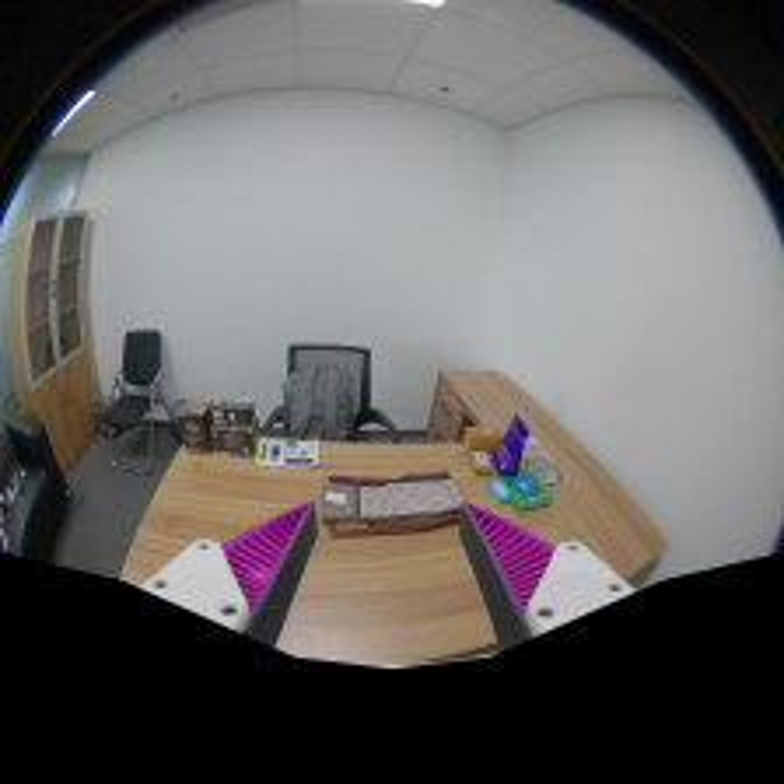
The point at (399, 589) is 0.000 meters above the table.
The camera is 0.596 meters above the table.
